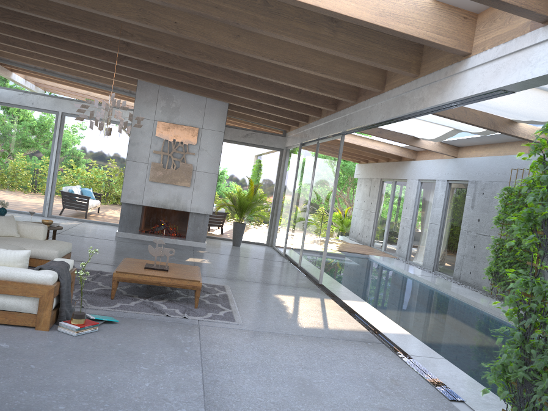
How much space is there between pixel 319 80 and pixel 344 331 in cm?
394

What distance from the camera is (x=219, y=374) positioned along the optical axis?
4.54 metres

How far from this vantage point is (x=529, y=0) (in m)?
3.87

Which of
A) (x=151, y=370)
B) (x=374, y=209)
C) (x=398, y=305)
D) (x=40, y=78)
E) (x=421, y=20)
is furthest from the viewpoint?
(x=374, y=209)

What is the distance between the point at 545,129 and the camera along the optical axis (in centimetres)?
369

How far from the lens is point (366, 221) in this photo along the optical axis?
20.1 metres

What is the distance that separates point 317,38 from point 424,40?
1.39m

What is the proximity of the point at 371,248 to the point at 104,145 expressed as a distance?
31.4ft

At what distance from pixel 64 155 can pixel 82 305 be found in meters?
9.77

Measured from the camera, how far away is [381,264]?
14953 millimetres

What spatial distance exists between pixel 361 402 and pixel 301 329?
2.08m

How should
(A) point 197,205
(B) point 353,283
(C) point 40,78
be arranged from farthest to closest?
(C) point 40,78 → (A) point 197,205 → (B) point 353,283

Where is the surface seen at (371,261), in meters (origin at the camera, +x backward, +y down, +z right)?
(-15.33, 1.60, 2.76)

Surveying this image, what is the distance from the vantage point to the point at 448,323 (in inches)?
325

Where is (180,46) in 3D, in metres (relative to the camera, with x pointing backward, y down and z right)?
(-8.08, -2.36, -1.39)

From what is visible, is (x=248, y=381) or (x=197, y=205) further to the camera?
(x=197, y=205)

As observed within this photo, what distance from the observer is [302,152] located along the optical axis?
42.7 ft

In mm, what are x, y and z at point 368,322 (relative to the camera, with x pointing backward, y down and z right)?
(-7274, 1573, 1277)

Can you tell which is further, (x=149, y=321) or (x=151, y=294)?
(x=151, y=294)

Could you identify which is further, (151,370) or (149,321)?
(149,321)

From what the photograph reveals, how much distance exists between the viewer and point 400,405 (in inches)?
174

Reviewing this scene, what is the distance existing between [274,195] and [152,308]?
28.6 feet

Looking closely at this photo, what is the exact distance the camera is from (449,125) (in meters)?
10.8
